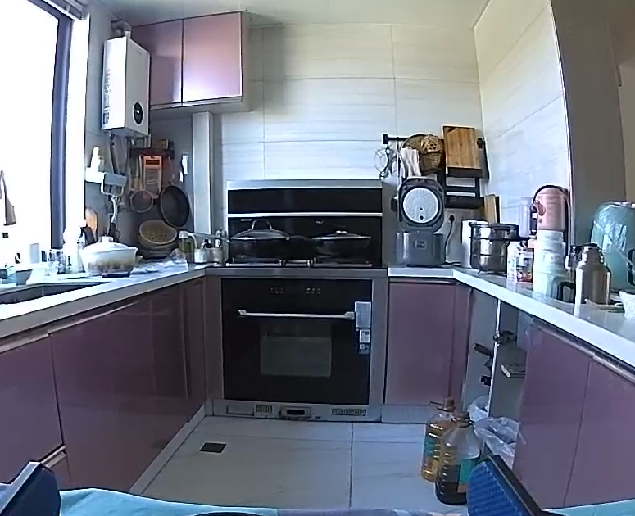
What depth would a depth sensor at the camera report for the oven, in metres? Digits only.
2.46
